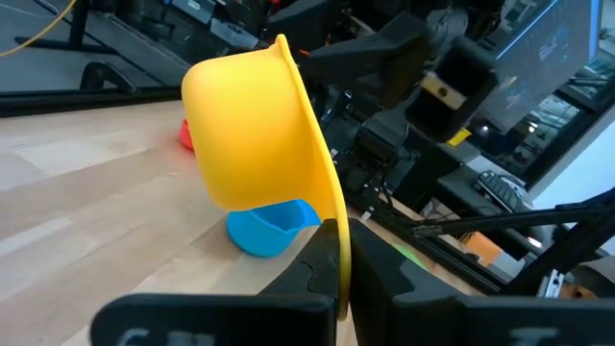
Need the closer of the spot at pixel 323,230 and the spot at pixel 100,284 to the camera.
the spot at pixel 323,230
Judging from the image, how far is the spot at pixel 245,284 from the spot at pixel 129,182? In metres, please.
0.175 meters
Seen from the camera, which is farther off, the spot at pixel 544,14 or the spot at pixel 129,182?
the spot at pixel 544,14
